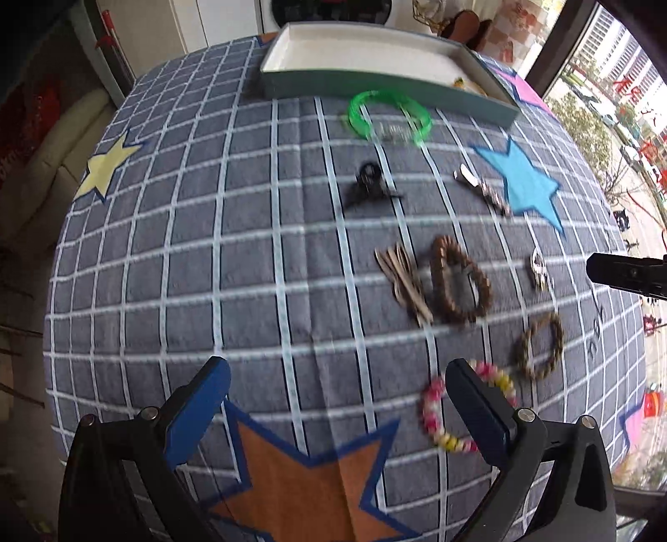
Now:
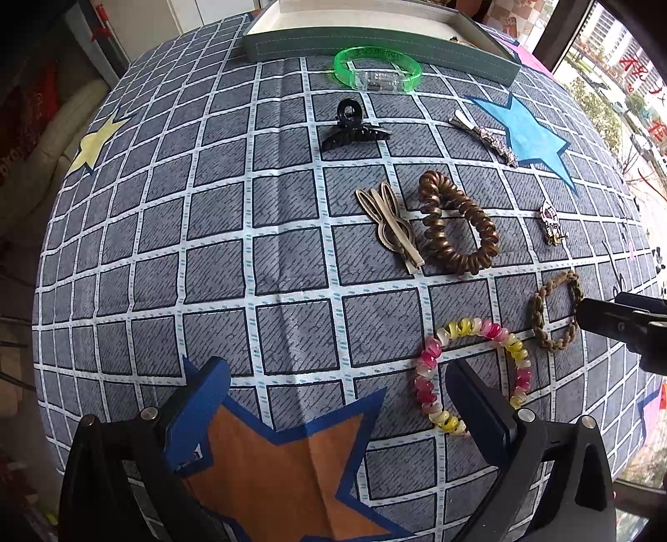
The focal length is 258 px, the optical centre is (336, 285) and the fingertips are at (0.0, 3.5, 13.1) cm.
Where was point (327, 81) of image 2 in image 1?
[344, 130]
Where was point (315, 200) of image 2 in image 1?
[340, 259]
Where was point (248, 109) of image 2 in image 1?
[269, 156]
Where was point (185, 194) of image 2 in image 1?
[213, 242]
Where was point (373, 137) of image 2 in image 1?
[389, 198]
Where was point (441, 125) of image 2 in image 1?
[447, 181]
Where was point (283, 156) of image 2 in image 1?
[308, 213]
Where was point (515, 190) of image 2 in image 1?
[510, 242]
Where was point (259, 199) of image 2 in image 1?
[288, 255]
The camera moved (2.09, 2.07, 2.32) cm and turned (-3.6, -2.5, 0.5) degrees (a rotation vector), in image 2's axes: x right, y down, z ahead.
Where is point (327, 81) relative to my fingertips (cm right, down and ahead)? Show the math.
Match in image 1: (344, 130)
Lens distortion: too large to triangulate
Depth ≈ 16.4 cm
Right of the camera ≈ -0.7 cm
Down from the camera ≈ -16.8 cm
Offset = (right, down, depth) − fingertips = (-0.7, -16.8, 16.4) − (0.0, 3.5, 13.1) = (-0.7, -20.3, 3.3) cm
Would closing now pinch that exact spot? no
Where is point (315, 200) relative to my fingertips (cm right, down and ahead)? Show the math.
Match in image 1: (340, 259)
Lens distortion: too large to triangulate
Depth ≈ 13.7 cm
Right of the camera ≈ -1.2 cm
Down from the camera ≈ -4.7 cm
Offset = (right, down, depth) − fingertips = (-1.2, -4.7, 13.7) − (0.0, 3.5, 13.1) = (-1.2, -8.2, 0.6) cm
Would closing now pinch that exact spot? no
